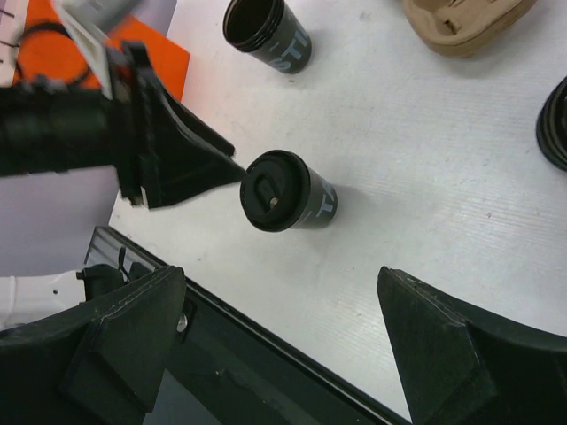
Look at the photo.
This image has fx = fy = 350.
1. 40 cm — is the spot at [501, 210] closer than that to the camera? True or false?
True
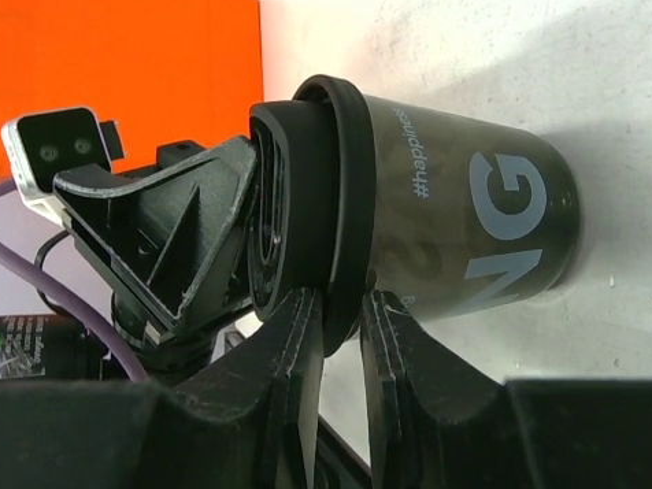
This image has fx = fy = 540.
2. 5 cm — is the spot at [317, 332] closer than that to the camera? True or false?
False
